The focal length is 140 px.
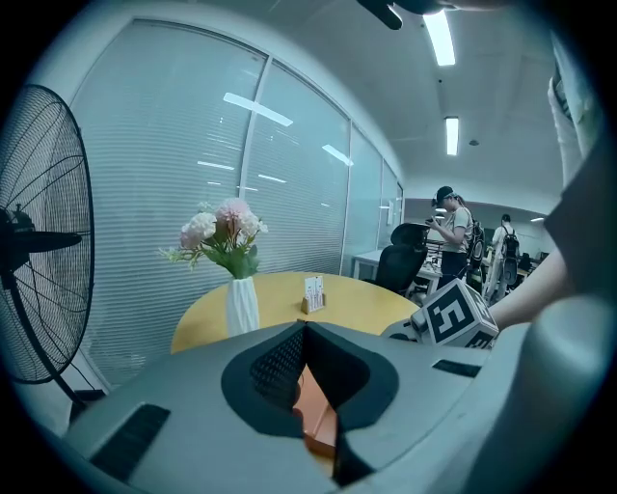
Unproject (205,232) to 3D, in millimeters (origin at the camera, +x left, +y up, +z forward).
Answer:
(157, 23, 194)

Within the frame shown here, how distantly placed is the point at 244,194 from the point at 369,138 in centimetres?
207.6

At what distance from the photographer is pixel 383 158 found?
225.4 cm

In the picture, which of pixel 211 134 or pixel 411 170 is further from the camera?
pixel 411 170

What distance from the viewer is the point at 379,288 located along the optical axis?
0.845 m

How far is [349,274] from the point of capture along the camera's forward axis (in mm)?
1846

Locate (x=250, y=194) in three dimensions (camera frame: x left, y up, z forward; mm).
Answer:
(348, 310, 797)

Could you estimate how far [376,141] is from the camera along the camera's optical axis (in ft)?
6.518

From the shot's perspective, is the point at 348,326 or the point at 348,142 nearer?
the point at 348,326

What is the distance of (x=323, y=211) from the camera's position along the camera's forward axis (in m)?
1.293

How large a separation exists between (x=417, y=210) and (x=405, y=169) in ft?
4.146

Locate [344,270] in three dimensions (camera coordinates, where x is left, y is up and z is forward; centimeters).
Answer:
(-43.2, -29.0, 174.2)

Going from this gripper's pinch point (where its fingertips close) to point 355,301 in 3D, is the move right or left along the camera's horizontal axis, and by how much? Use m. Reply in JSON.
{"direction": "right", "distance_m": 0.213}

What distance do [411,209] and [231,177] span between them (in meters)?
4.453

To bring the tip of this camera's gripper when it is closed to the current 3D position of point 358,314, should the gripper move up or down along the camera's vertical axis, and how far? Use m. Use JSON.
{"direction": "down", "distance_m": 0.224}

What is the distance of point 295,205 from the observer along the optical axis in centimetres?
105.3

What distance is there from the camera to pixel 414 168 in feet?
10.985

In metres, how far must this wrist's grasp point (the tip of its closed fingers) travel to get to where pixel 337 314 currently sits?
0.501

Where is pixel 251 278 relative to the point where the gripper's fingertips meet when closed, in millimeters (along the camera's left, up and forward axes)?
(129, -12, 178)

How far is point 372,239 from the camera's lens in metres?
2.266

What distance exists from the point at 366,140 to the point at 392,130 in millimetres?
1560

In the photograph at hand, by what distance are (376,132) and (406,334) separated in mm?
2958

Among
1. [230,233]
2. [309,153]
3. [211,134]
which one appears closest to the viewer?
[230,233]

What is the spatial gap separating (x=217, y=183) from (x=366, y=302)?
38.20 inches

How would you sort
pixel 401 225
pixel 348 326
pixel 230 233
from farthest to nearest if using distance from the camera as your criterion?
pixel 401 225 > pixel 348 326 > pixel 230 233

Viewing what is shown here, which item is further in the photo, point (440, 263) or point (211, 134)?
point (440, 263)

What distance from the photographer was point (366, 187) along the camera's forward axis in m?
1.877
